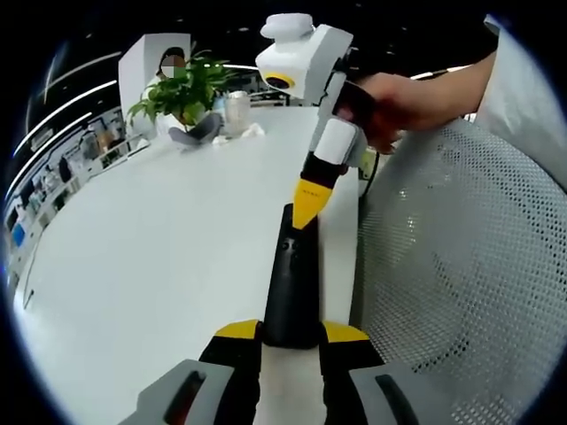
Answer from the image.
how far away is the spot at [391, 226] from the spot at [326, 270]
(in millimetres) 77 millimeters
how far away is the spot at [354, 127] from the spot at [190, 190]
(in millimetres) 271 millimeters
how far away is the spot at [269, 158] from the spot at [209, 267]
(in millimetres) 264 millimeters
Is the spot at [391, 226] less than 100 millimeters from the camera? nope
